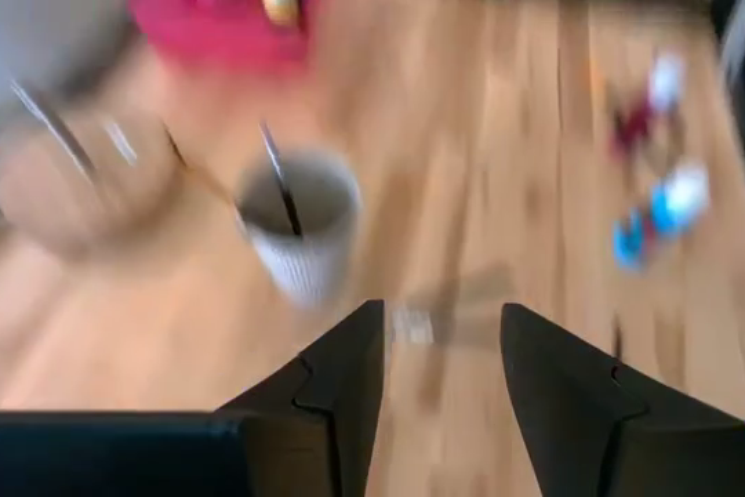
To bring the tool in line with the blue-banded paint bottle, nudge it right.
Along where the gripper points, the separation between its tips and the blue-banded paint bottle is 27.1 cm.
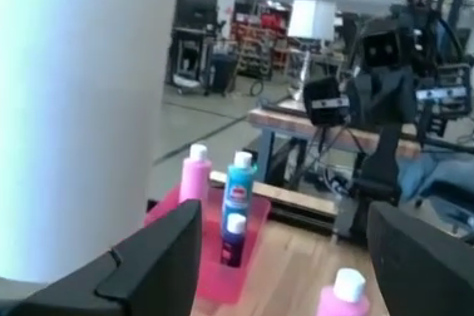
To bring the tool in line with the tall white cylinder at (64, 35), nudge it left.
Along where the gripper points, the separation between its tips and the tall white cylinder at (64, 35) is 18.1 cm.
